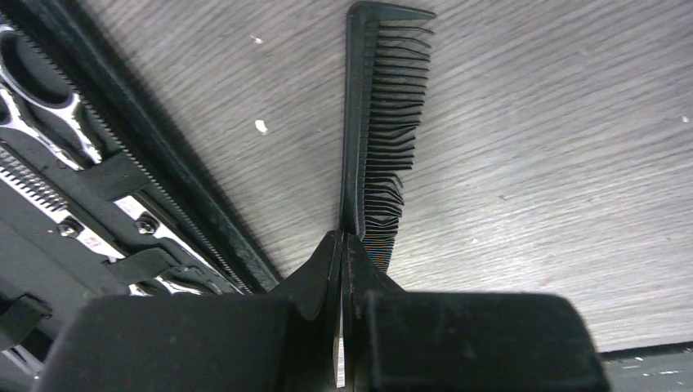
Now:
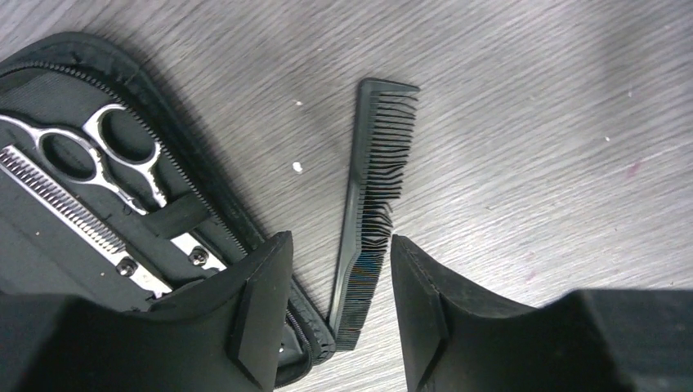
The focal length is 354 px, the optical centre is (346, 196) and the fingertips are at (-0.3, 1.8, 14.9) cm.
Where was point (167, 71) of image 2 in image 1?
out of view
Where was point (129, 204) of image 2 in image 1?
[59, 157]
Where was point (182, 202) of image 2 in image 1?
[119, 160]
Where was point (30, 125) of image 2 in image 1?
out of view
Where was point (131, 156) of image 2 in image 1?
[49, 97]
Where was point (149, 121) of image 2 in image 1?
[56, 55]
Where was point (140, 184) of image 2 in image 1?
[70, 133]
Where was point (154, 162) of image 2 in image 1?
[76, 107]
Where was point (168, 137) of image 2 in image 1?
[89, 76]
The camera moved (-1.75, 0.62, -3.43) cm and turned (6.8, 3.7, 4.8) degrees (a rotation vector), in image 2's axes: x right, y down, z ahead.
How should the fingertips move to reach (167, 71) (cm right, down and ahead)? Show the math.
In image 1: out of view, so can't triangulate
Estimated depth ≈ 13.6 cm
Right of the camera ≈ -7.0 cm
Down from the camera ≈ -4.9 cm
Offset = (right, down, depth) − fingertips = (-7.0, -4.9, 13.6) − (-0.3, 1.8, 14.9) = (-6.7, -6.7, -1.3) cm
Between the fingers? no
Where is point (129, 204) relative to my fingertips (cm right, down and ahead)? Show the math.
In image 1: (59, 157)
Lens distortion: small
Without the rotation = (59, 157) rotated by (-6.8, -3.7, -4.8) degrees = (19, 225)
Disparity in x = 19 − 129 = -110 px
Pixels from centre = 19 − 346 = -327 px
Depth = (focal length × move right − pixels from centre × move ahead) / disparity = (354 × (-1.75) − (-327) × (-3.43)) / (-110) = (-619.5 − 1121.61) / (-110) = -1741.11 / (-110) = 15.8 cm
Right of the camera = (x − centre x) × depth / focal length = (129 − 346) × 15.8 / 354 = -9.7 cm
Down from the camera = (y − centre y) × depth / focal length = (204 − 196) × 15.8 / 354 = 0.4 cm
Offset = (right, down, depth) − fingertips = (-9.7, 0.4, 15.8) − (-0.3, 1.8, 14.9) = (-9.4, -1.4, 0.9) cm
Between the fingers? no
